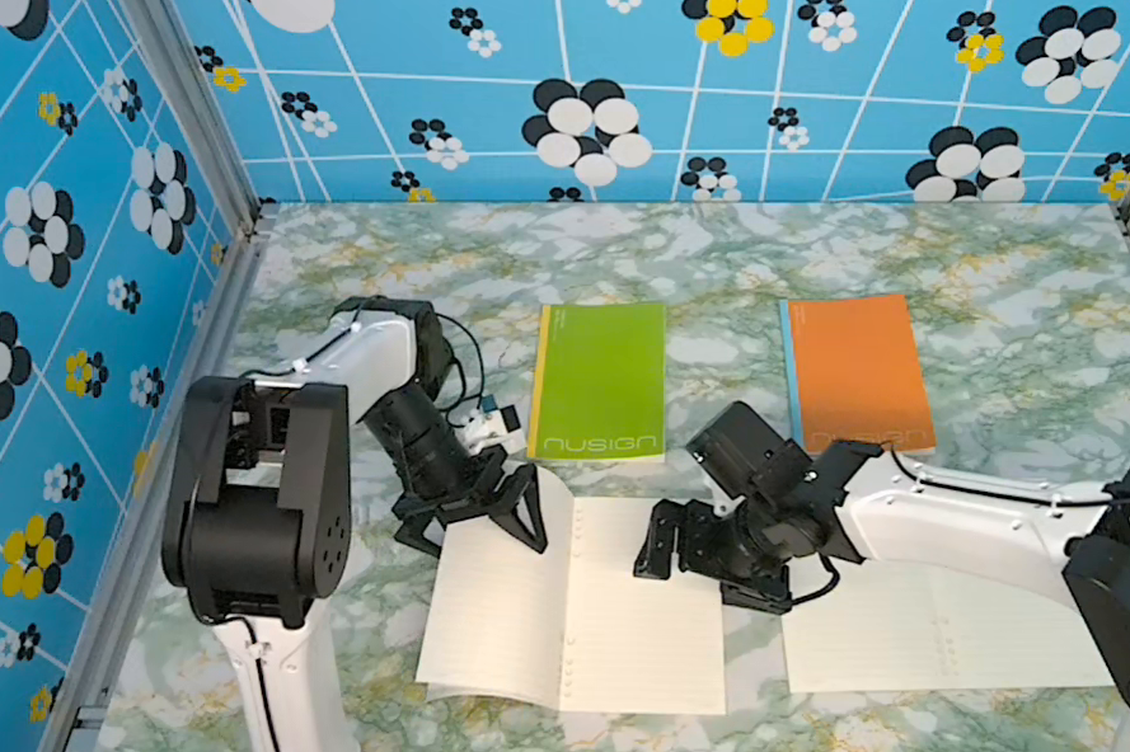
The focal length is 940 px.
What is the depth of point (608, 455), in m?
0.998
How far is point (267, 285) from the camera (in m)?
1.156
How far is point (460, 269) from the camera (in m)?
1.169
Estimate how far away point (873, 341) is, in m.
1.092
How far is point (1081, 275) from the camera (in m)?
1.166
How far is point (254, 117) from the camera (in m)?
1.152
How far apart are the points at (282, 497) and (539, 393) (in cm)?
51.9
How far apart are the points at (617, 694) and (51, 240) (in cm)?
67.6
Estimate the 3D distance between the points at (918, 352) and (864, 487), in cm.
47.4
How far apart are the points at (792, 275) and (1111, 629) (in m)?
0.714
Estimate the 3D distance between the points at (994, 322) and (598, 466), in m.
0.504
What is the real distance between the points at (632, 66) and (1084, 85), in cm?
54.6
